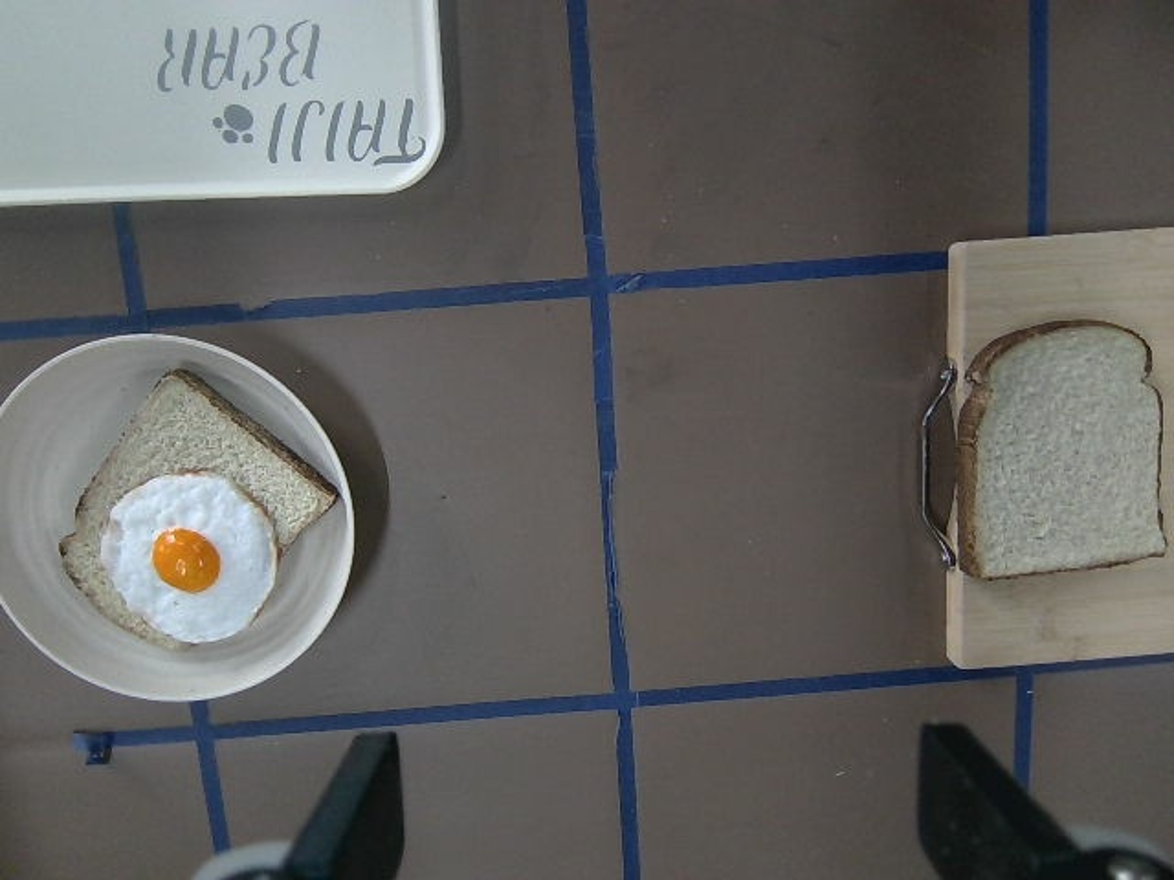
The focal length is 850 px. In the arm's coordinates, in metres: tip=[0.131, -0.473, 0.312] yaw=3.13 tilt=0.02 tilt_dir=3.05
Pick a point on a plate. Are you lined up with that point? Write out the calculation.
Plate: at (66, 413)
Spot straight below the gripper: (600, 481)
Gap right in the image: about -0.280 m
Gap up in the image: about 0.046 m
Image right, in the arm's axes = (cos(yaw), sin(yaw)) = (cos(3.13), sin(3.13)) = (-1.000, 0.012)
Image up, in the arm's axes = (-sin(yaw), cos(yaw)) = (-0.012, -1.000)
Move = gap right * image right + gap up * image up = -0.280 * (-1.000, 0.012) + 0.046 * (-0.012, -1.000) = (0.279, -0.049) m
Target = tip + move = (0.131, -0.473) + (0.279, -0.049) = (0.410, -0.522) m
Length of the move = sqrt(0.279^2 + (-0.049)^2) = 0.283 m
Lined up (within 0.02 m)? 0.283 >= 0.02, so no
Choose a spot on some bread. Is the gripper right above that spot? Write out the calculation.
Bread: at (1061, 413)
Spot straight below the gripper: (600, 481)
Gap right in the image: about 0.242 m
Gap up in the image: about 0.034 m
Image right, in the arm's axes = (cos(yaw), sin(yaw)) = (cos(3.13), sin(3.13)) = (-1.000, 0.012)
Image up, in the arm's axes = (-sin(yaw), cos(yaw)) = (-0.012, -1.000)
Move = gap right * image right + gap up * image up = 0.242 * (-1.000, 0.012) + 0.034 * (-0.012, -1.000) = (-0.242, -0.031) m
Target = tip + move = (0.131, -0.473) + (-0.242, -0.031) = (-0.111, -0.504) m
Length of the move = sqrt((-0.242)^2 + (-0.031)^2) = 0.244 m
Lined up (within 0.02 m)? 0.244 >= 0.02, so no
